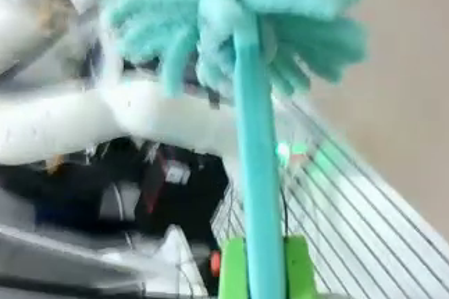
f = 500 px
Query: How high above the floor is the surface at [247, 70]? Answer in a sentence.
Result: Its height is 16.0 inches.
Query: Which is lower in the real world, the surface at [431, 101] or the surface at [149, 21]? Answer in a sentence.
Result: The surface at [431, 101] is lower.
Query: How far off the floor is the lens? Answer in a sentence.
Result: The camera is at 18.4 inches.
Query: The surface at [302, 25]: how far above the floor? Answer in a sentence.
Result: Its height is 15.3 inches.
